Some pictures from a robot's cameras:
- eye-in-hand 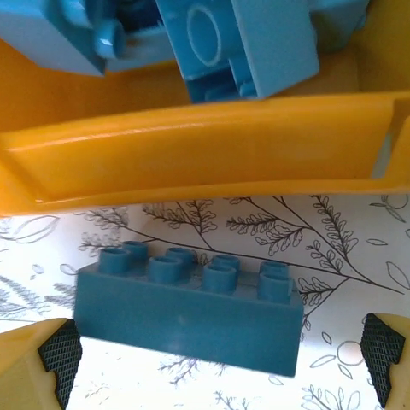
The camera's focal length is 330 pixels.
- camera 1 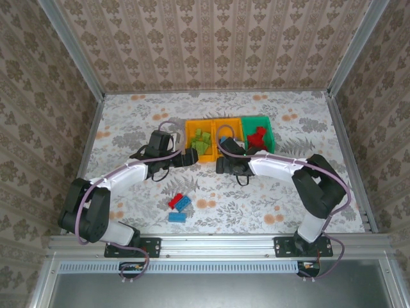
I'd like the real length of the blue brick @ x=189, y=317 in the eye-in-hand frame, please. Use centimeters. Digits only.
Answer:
6.2
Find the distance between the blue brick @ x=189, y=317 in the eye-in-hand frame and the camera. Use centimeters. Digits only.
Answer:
8.9
